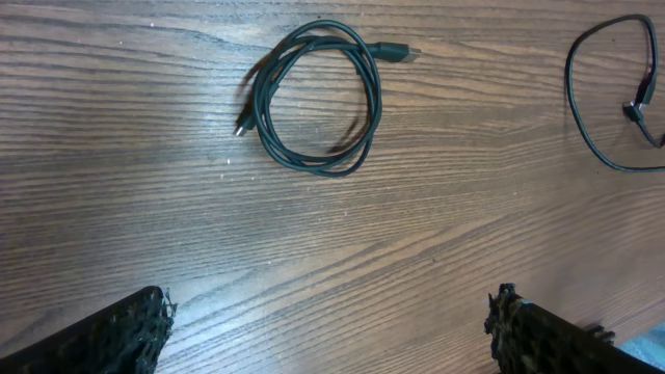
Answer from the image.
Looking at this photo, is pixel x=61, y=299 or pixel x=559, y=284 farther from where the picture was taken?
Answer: Pixel x=559, y=284.
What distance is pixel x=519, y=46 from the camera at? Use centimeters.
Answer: 30.6 centimetres.
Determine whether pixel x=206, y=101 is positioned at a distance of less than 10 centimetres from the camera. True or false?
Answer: False.
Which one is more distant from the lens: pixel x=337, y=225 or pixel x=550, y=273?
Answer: Pixel x=550, y=273.
